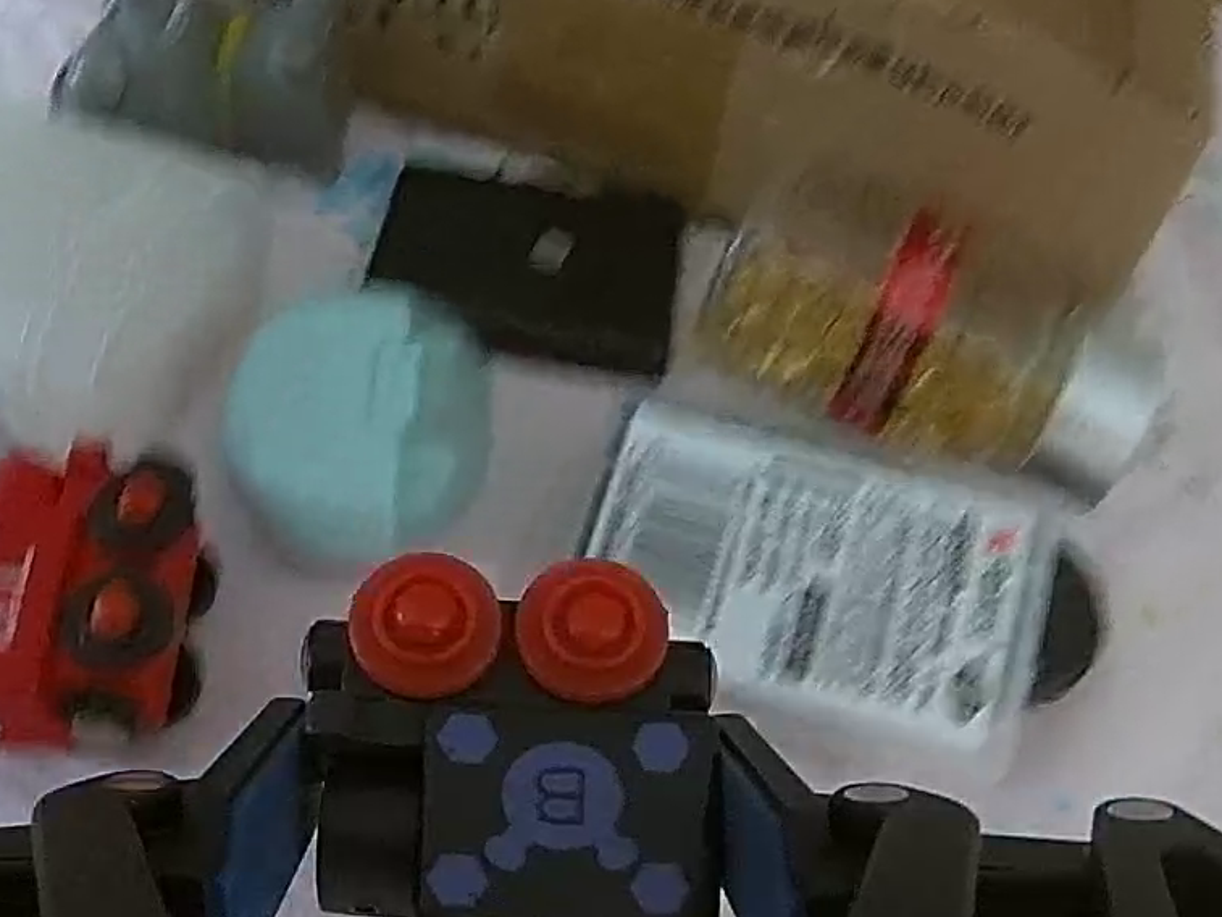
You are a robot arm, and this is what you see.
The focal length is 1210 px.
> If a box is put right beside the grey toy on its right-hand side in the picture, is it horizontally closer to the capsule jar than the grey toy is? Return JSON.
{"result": "yes"}
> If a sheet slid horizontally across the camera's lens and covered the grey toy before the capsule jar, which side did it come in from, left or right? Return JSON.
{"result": "left"}
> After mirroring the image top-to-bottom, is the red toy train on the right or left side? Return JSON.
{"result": "left"}
